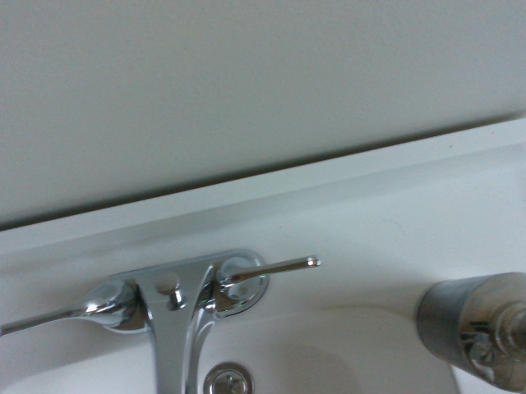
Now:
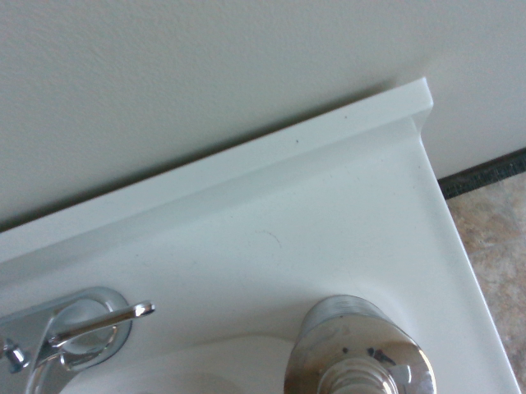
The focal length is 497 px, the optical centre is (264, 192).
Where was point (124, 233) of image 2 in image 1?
[278, 205]
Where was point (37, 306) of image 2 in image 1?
[190, 259]
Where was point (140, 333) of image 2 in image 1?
[273, 293]
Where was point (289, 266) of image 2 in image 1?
[409, 252]
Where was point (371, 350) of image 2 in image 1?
out of view
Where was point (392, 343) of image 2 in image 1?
out of view
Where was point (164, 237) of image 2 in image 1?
[303, 215]
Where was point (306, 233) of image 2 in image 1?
[427, 226]
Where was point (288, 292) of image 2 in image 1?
[407, 274]
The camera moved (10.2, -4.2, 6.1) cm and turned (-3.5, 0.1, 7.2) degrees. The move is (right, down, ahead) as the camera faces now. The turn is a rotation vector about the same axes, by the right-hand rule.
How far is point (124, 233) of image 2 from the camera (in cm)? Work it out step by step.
Same point in image 1: (278, 205)
Lens distortion: small
Corrected for the turn = (278, 205) rotated by (3.5, -0.1, -7.2) degrees = (277, 173)
Parallax in x = 277 - 124 = 153 px
Pixels from centre = 277 - 264 = 13 px
Depth = (focal length × move right - pixels from centre × move ahead) / parallax = (497 × 10.2 - 13 × 6.1) / 153 = (5069.4 - 79.3) / 153 = 4990.1 / 153 = 32.6 cm
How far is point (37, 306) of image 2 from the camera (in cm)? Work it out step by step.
Same point in image 1: (190, 259)
Lens distortion: small
Corrected for the turn = (190, 259) rotated by (3.5, -0.1, -7.2) degrees = (197, 237)
Parallax in x = 197 - 37 = 160 px
Pixels from centre = 197 - 264 = -67 px
Depth = (focal length × move right - pixels from centre × move ahead) / parallax = (497 × 10.2 - (-67) × 6.1) / 160 = (5069.4 - (-408.7)) / 160 = 5478.1 / 160 = 34.2 cm
